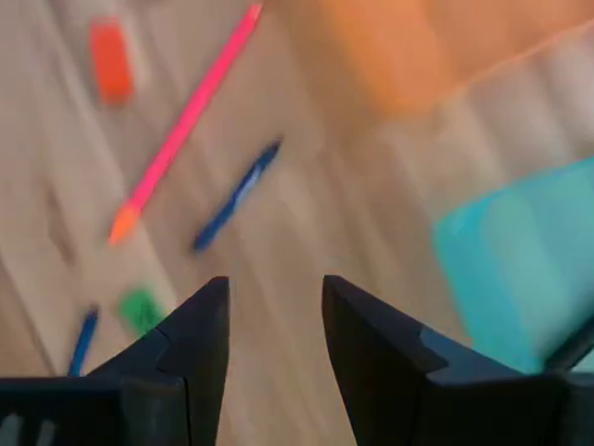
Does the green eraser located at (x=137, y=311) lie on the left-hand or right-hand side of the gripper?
Left
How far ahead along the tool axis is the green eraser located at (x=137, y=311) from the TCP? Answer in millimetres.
~122 millimetres
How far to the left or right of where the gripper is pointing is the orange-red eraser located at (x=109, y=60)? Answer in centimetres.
Left 10 centimetres
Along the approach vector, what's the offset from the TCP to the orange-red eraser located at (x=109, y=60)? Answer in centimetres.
~19 centimetres
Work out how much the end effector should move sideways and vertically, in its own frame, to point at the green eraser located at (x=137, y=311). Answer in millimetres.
Left 77 millimetres, then down 85 millimetres
